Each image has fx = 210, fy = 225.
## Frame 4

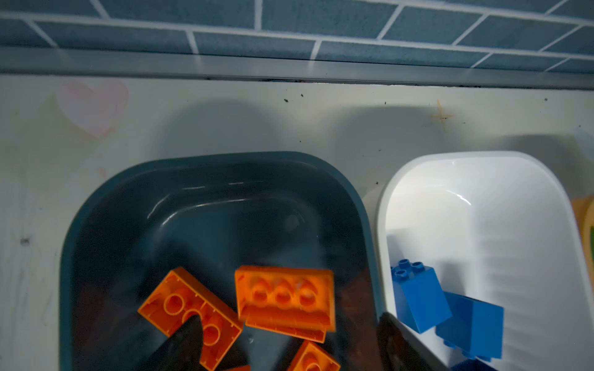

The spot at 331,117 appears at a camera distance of 208 millimeters.
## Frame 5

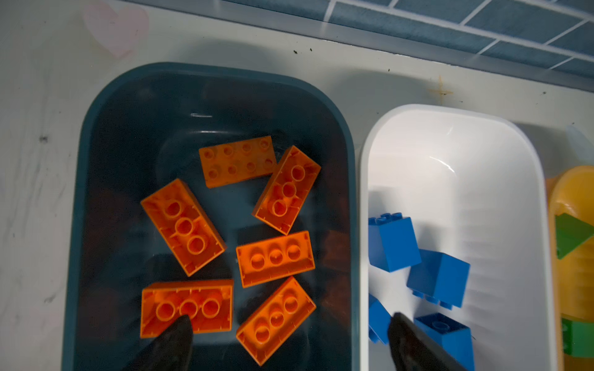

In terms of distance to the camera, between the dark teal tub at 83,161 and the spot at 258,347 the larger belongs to the spot at 258,347.
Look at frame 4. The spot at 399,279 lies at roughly 169 millimeters from the camera.
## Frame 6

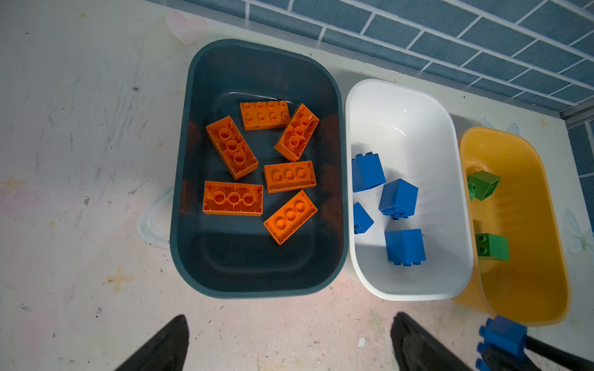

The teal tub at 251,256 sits 245 millimeters from the camera.
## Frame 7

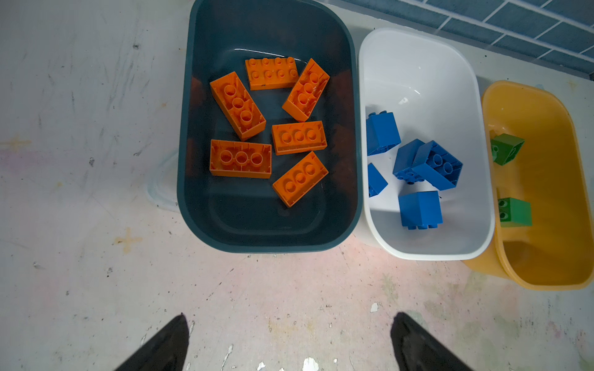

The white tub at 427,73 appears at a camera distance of 285 millimeters.
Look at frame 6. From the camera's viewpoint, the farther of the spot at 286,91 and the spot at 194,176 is the spot at 286,91.
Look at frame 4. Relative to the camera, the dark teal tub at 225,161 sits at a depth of 120 millimeters.
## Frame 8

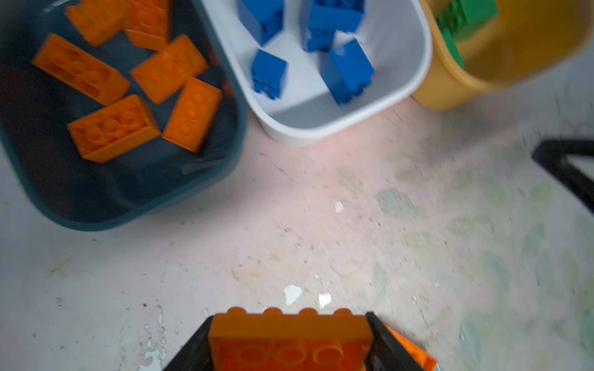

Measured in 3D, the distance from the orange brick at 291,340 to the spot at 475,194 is 283 millimeters.
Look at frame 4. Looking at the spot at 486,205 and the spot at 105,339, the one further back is the spot at 486,205.
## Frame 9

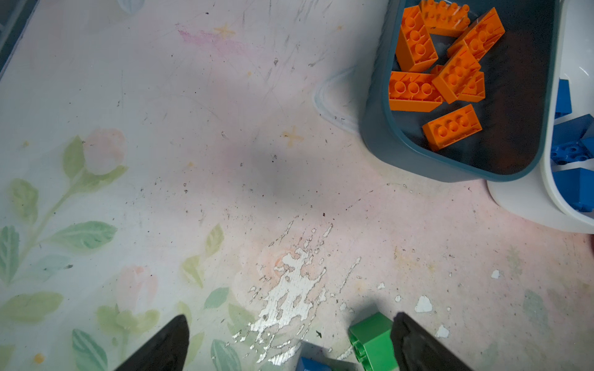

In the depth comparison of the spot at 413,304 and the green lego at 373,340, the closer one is the green lego at 373,340.
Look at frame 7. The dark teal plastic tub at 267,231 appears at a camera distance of 237 millimeters.
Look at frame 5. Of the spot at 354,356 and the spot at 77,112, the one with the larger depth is the spot at 77,112.
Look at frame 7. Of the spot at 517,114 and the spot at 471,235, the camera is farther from the spot at 517,114.
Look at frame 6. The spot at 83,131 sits 228 millimeters from the camera.
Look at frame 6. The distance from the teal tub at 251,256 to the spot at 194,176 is 105 millimeters.
